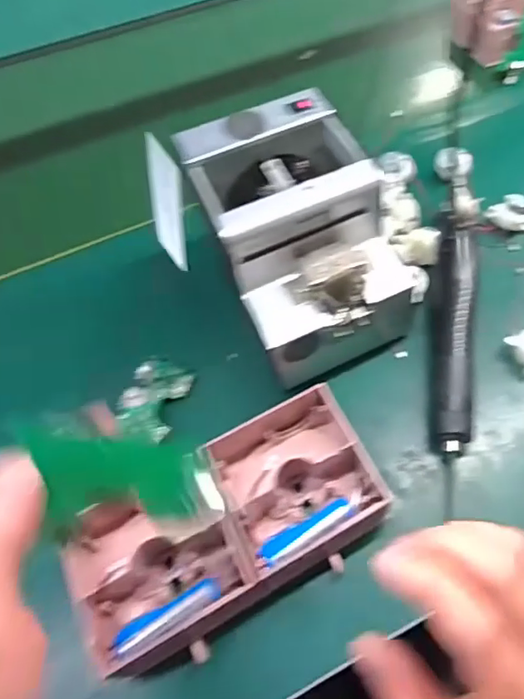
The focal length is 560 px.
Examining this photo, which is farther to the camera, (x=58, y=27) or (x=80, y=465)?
(x=58, y=27)

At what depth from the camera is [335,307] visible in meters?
0.424

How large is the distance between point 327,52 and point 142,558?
68.1 cm

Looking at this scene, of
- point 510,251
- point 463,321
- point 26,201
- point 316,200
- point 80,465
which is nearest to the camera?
point 80,465

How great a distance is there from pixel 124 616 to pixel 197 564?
2.11 inches

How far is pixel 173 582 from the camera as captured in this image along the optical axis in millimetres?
423

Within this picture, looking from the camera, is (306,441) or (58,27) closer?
(306,441)

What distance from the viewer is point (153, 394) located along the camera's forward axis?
486 mm

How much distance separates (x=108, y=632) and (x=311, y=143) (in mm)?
380

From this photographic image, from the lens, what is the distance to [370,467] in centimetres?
39.6

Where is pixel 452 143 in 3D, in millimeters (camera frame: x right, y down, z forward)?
(223, -240, 607)

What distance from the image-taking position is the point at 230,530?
39.2 centimetres

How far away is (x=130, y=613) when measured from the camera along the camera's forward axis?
40.8 centimetres

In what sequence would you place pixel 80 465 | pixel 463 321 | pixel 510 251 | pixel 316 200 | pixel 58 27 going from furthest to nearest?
pixel 58 27, pixel 510 251, pixel 463 321, pixel 316 200, pixel 80 465

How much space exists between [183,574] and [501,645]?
25.9 centimetres

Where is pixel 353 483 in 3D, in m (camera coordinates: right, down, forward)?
(0.070, 0.097, 0.420)

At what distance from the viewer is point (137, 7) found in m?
1.286

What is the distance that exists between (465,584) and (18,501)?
0.567 feet

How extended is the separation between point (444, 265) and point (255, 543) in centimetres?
27.3

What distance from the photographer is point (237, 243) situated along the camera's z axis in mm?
389

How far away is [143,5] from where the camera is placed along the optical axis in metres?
1.291

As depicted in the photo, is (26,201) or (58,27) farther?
(58,27)

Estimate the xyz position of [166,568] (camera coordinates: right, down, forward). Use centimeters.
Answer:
(-6.2, 15.1, 42.5)
